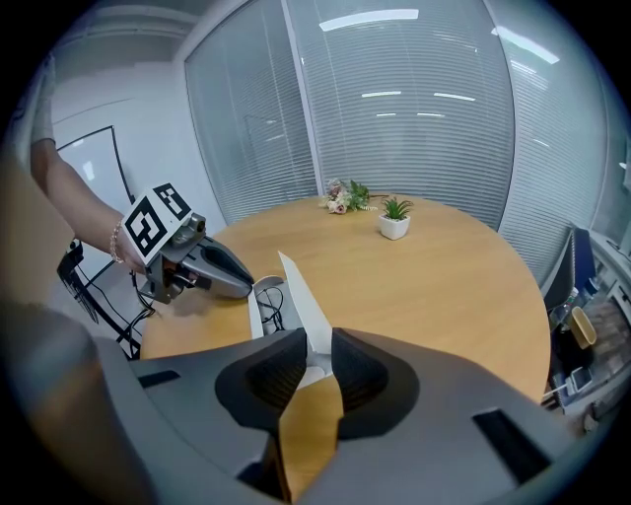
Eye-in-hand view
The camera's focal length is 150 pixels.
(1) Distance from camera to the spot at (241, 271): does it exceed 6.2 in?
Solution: yes
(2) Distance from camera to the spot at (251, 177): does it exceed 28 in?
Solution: yes
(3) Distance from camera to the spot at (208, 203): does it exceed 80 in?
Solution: no
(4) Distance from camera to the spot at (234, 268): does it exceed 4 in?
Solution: yes
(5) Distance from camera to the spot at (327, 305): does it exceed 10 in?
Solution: no
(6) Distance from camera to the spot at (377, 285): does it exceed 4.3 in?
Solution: yes
